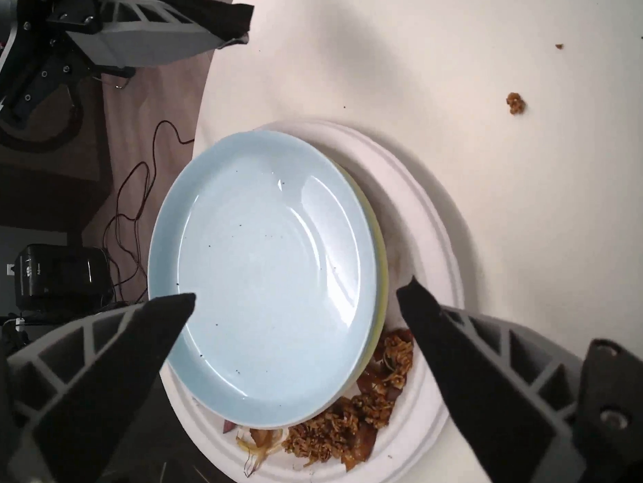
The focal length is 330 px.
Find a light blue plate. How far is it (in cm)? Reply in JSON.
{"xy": [263, 231], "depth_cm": 23.5}
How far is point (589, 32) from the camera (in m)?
0.145
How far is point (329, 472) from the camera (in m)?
0.180
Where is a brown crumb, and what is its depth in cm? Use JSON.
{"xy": [516, 103], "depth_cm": 16.4}
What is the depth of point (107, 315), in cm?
8.3
